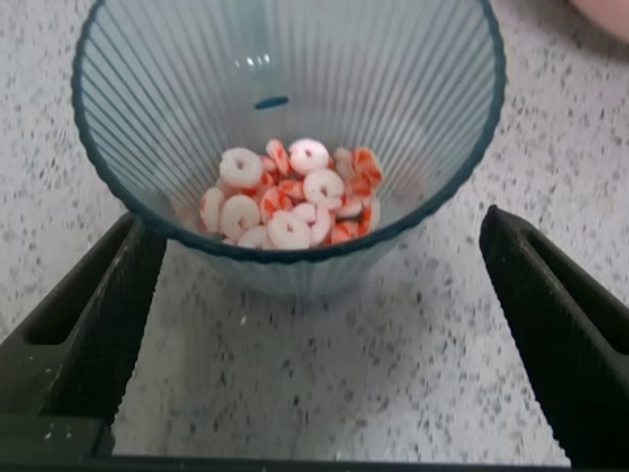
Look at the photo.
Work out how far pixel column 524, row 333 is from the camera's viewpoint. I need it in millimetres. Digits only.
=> 104
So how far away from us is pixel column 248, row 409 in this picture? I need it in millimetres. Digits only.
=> 164
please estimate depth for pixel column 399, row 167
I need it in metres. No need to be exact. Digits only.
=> 0.15
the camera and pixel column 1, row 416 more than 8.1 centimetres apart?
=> no
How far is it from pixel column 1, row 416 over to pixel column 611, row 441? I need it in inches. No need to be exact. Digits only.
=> 4
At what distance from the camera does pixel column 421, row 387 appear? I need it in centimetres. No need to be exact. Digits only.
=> 17
